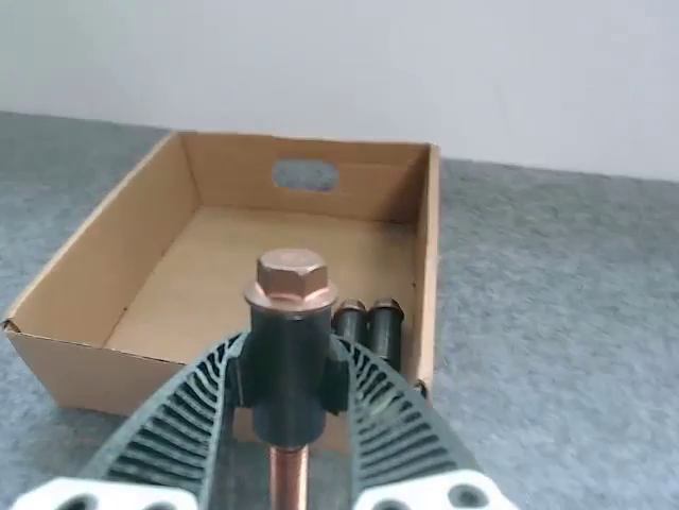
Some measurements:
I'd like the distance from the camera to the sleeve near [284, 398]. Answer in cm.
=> roughly 11.3 cm
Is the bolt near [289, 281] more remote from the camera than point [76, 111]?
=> no
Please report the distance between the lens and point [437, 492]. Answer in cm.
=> roughly 7.5 cm
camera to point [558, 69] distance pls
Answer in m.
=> roughly 0.368 m
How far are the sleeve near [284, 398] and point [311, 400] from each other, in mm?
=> roughly 7 mm
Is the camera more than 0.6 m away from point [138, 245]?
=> no
